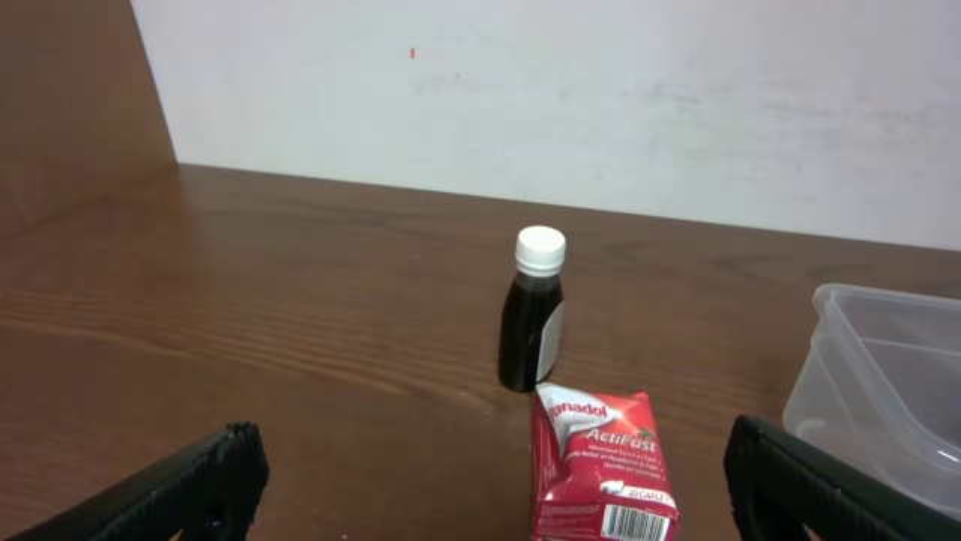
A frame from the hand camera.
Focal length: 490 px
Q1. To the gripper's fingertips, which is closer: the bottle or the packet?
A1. packet

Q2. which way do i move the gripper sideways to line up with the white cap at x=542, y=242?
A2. right

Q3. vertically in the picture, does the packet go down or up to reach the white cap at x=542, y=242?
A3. up

